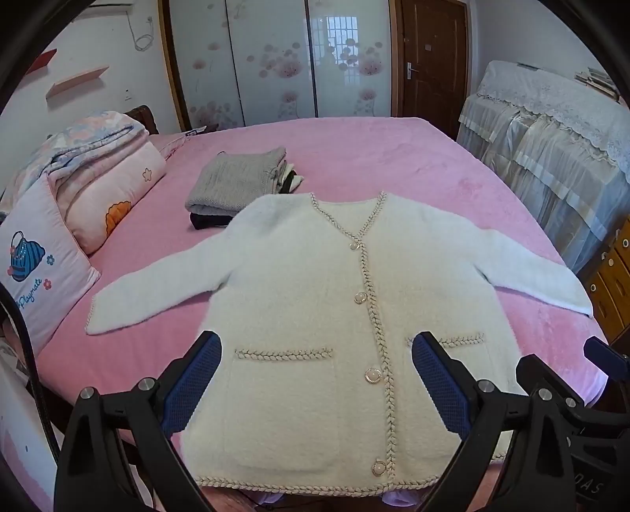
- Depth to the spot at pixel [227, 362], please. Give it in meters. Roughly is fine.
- It's about 0.33 m away.
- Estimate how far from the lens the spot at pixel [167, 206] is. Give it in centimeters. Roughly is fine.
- Approximately 73 cm.
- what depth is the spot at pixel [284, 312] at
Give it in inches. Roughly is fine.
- Around 15 in.
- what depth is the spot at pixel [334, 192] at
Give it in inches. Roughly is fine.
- About 26 in from the camera.
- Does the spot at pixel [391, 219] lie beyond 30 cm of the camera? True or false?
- true
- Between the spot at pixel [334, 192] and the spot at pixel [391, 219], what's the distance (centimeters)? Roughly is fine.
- Just about 20 cm.
